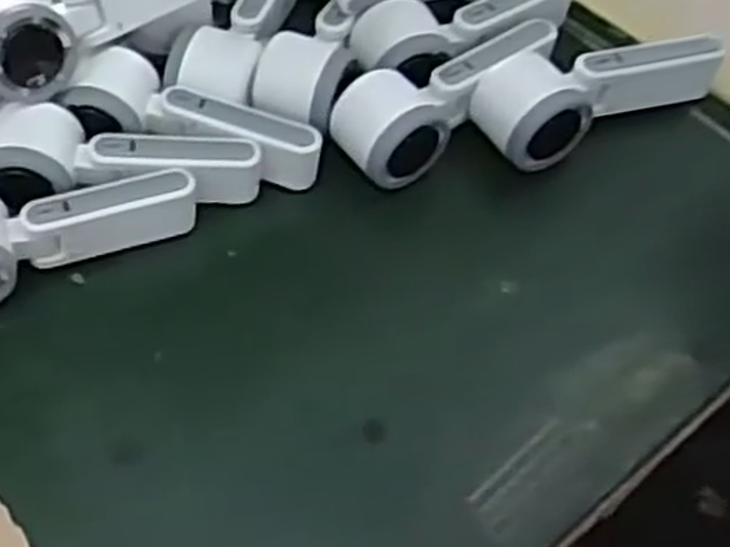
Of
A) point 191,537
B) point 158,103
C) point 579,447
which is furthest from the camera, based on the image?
point 158,103

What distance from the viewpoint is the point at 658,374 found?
586 mm

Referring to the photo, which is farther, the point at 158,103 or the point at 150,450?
the point at 158,103

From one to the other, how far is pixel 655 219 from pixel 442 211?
0.12m

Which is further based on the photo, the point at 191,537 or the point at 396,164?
the point at 396,164

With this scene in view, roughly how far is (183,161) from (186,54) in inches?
3.15

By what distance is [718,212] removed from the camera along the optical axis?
653mm

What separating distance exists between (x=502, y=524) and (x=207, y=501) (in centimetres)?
14.9

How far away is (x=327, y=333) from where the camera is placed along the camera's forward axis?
601mm

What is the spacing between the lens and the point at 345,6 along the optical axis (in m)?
0.67

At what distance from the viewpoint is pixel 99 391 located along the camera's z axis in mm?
555

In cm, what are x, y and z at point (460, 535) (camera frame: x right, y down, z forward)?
(4.5, 12.9, 52.7)

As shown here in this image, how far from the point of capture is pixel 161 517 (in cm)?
51.6

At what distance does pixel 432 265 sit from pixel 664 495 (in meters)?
0.83

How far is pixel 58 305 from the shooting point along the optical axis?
1.907 feet

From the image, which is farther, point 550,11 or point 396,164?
point 550,11

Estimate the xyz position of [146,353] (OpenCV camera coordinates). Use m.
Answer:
(-0.124, 0.045, 0.571)

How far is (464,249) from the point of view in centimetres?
63.9

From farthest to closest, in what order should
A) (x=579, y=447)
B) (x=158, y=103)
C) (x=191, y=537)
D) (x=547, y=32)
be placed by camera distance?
(x=547, y=32)
(x=158, y=103)
(x=579, y=447)
(x=191, y=537)

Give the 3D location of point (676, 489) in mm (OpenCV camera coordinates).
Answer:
(378, 265, 1349)

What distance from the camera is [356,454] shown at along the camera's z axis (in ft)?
1.81

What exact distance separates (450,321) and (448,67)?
6.43 inches

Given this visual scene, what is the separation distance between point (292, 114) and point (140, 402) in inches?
8.03
